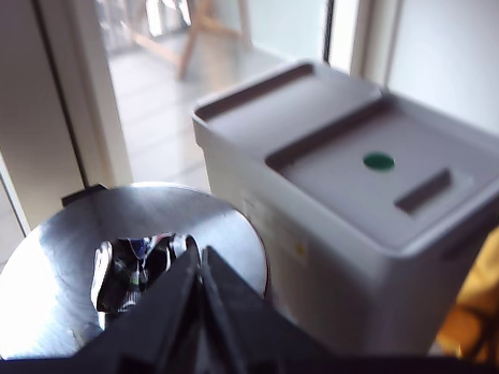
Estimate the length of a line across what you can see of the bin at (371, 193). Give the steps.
Actual size ≈ 38.5 cm
Edges: (194, 120), (466, 272)
Size in the image = sqrt((466 - 194)^2 + (272 - 120)^2) = 312 px
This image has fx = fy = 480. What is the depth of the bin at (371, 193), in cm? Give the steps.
Depth = focal length * actual size / size in the image = 480 * 38.5 / 312 = 59.2 cm
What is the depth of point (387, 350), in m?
0.60
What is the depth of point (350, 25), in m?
1.05
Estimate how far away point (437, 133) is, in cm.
63.3
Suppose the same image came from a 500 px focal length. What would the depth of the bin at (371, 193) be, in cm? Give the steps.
Depth = focal length * actual size / size in the image = 500 * 38.5 / 312 = 61.7 cm
